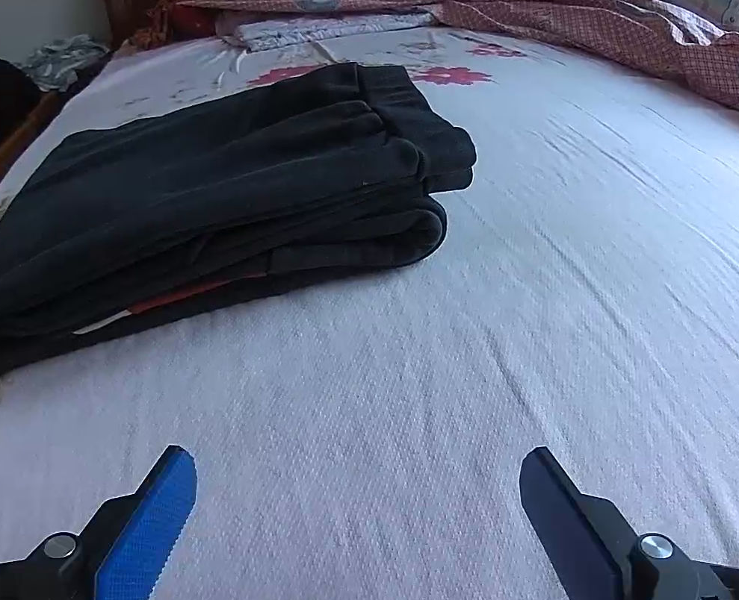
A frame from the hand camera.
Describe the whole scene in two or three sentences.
A folded dark garment lies on a bed covered with a pale sheet that has some reddish-pink flowers. Patterned bedding is bunched up at the far side, and two gripper fingers show at the bottom of the view.
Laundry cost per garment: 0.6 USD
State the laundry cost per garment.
The laundry cost per garment is 0.6 USD.
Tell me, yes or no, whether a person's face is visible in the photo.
No, there is no person's face visible in the photo.
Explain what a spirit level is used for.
A spirit level is used to check whether a surface is perfectly horizontal or vertical.
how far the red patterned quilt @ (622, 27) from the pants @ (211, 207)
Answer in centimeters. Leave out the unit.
85
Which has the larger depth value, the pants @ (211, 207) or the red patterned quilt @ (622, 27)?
red patterned quilt
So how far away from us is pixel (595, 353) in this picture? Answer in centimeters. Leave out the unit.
19
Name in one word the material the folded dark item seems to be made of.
Fabric
